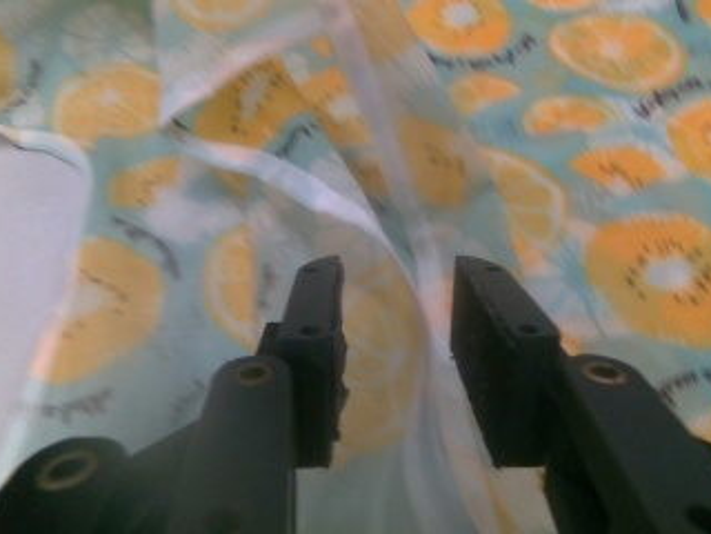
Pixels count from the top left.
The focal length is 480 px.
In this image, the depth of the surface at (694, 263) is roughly 15 cm.
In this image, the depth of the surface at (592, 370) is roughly 7 cm.
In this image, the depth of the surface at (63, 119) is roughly 20 cm.
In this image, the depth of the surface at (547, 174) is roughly 17 cm.
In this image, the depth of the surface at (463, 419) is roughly 11 cm.
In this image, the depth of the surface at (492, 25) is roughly 21 cm.
